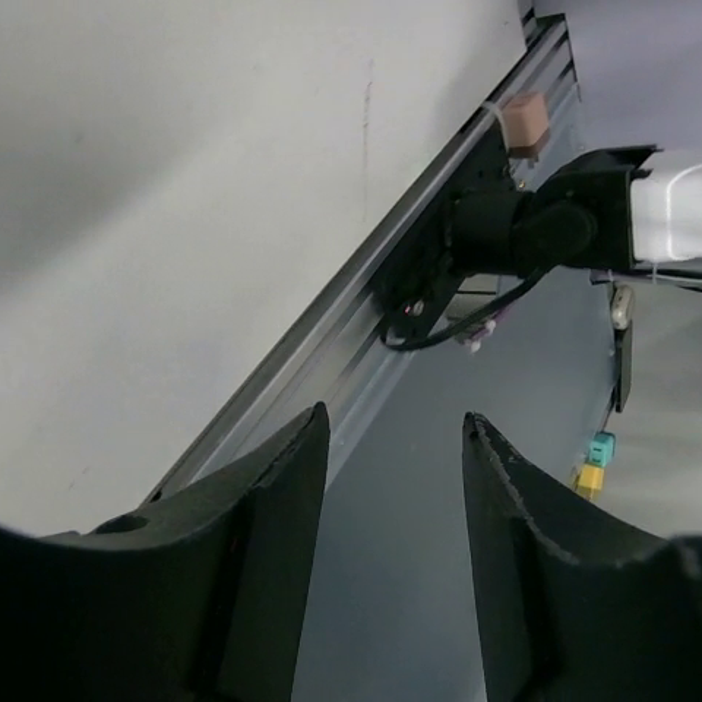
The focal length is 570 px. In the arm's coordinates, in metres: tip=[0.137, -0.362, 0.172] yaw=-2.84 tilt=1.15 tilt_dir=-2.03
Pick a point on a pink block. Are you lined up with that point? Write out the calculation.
Pink block: pixel (525, 122)
Spot straight below the gripper: (85, 360)
Offset right in the picture: about 0.353 m
Offset up in the picture: about 0.159 m
Picture right, in the arm's axes = (cos(yaw), sin(yaw)) = (cos(-2.84), sin(-2.84)) = (-0.955, -0.297)
Picture up, in the arm's axes = (-sin(yaw), cos(yaw)) = (0.297, -0.955)
Move = offset right * picture right + offset up * picture up = 0.353 * (-0.955, -0.297) + 0.159 * (0.297, -0.955) = (-0.290, -0.257) m
Goal = tip + move = (0.137, -0.362) + (-0.290, -0.257) = (-0.153, -0.619) m
Length of the move = sqrt((-0.290)^2 + (-0.257)^2) = 0.387 m
Lined up (within 0.02 m)? 0.387 >= 0.02, so no
